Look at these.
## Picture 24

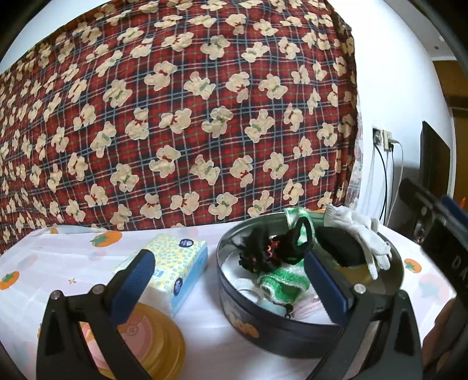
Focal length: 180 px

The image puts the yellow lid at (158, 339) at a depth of 10.5 centimeters.
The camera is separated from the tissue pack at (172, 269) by 20.2 centimeters.
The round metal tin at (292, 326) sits 10.8 centimeters from the camera.
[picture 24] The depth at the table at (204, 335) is 15.8 centimeters.
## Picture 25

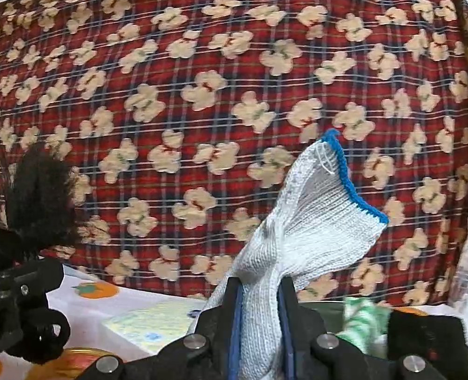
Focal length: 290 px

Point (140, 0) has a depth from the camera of 51.4 centimeters.
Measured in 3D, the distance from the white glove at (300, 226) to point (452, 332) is 22.9 centimeters.
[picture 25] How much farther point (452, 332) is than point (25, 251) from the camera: 5.9 centimeters.
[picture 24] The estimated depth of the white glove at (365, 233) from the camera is 17.7 centimeters.
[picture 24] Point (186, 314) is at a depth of 18.9 centimeters.
